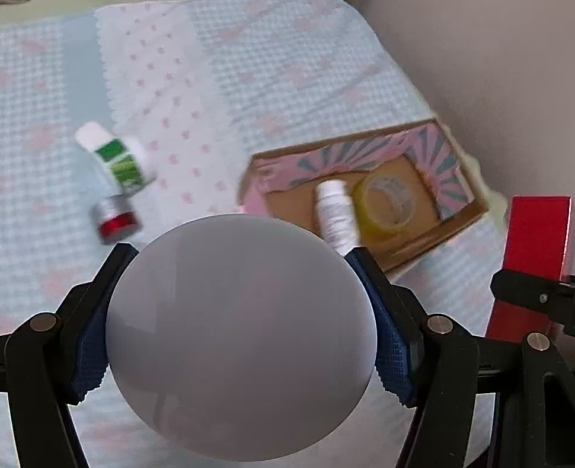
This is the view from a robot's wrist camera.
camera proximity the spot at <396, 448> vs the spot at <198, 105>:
the spot at <396, 448>
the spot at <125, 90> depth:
48.6 cm
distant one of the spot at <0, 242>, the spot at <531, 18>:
the spot at <531, 18>
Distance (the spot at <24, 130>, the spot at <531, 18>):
95.6 cm
